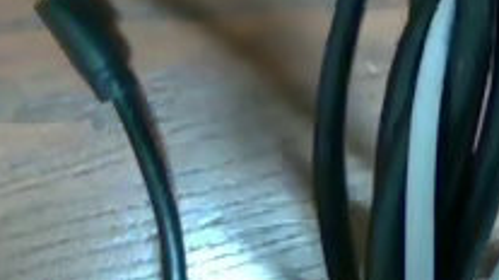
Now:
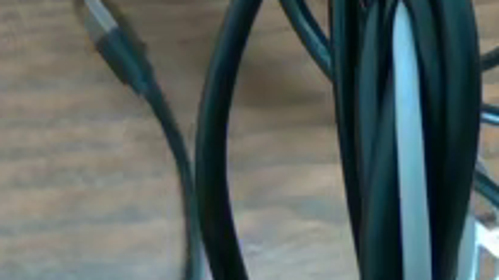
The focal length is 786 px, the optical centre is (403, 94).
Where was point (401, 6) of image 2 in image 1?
moved
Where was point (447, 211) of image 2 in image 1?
on the gripper
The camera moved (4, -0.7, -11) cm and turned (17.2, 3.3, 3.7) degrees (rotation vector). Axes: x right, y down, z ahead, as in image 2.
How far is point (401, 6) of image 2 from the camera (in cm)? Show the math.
Same point in image 1: it moved, so can't triangulate
Depth by eye ≈ 10.0 cm
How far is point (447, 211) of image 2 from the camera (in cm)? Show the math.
Same point in image 1: it moves with the camera, so can't triangulate
Depth by eye ≈ 9.4 cm
